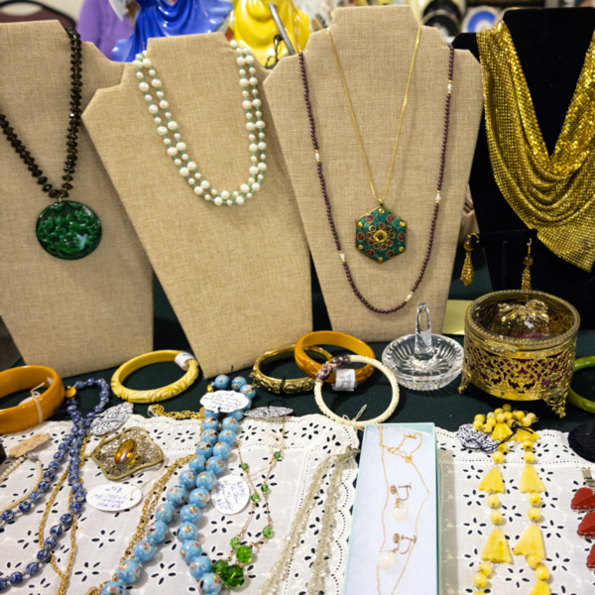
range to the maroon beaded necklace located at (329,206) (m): 0.810
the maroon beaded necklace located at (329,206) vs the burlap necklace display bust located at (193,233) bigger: burlap necklace display bust
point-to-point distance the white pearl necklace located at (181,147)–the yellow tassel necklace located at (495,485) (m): 0.417
